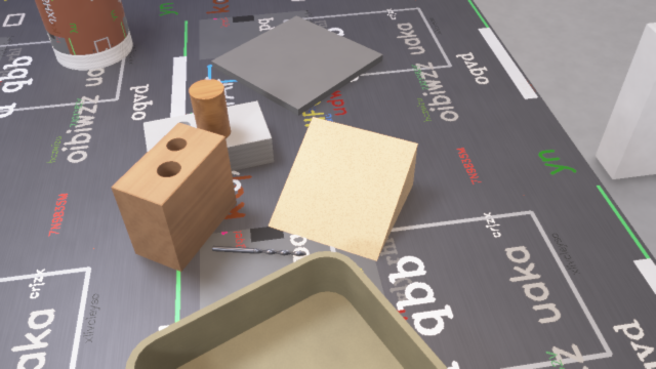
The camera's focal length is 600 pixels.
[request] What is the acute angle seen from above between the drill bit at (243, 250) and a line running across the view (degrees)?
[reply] 5°
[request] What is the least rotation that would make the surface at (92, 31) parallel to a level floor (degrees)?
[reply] 90°
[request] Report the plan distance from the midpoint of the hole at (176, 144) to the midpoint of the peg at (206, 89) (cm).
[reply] 6 centimetres
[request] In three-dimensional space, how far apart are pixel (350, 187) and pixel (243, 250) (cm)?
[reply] 8 centimetres
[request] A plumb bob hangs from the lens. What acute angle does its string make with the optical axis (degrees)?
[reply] 46°
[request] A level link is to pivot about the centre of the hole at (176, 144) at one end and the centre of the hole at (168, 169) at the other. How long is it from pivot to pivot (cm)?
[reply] 2 centimetres
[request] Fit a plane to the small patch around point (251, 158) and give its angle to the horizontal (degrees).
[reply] 90°
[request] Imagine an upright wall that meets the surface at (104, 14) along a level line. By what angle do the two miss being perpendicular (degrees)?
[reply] 90°
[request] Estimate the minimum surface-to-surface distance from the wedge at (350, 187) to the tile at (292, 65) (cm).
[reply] 5 centimetres
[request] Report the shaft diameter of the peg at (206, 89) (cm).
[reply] 2 centimetres
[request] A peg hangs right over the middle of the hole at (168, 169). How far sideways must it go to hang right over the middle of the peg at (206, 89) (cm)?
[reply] 8 centimetres
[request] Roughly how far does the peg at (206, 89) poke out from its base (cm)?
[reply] 4 centimetres
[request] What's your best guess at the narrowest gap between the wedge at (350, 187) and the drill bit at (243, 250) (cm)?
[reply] 1 centimetre
